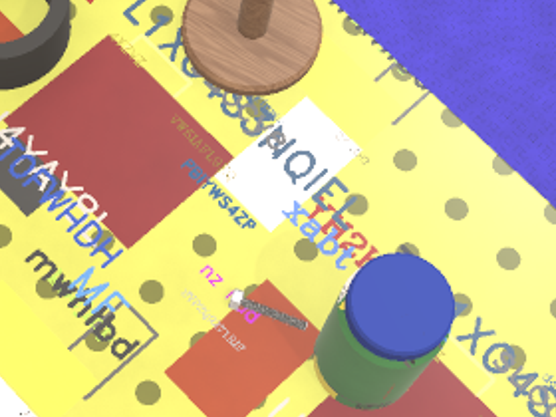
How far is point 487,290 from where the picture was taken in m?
0.990

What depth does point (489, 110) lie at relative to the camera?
6.072 feet

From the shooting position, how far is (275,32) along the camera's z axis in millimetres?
1026

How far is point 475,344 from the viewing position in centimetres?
97.5

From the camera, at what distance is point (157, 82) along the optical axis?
101.7cm

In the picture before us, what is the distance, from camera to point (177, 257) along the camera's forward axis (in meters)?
0.973

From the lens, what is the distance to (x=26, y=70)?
3.230 ft

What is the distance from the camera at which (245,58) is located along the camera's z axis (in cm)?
101.6

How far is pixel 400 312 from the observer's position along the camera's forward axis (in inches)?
32.96
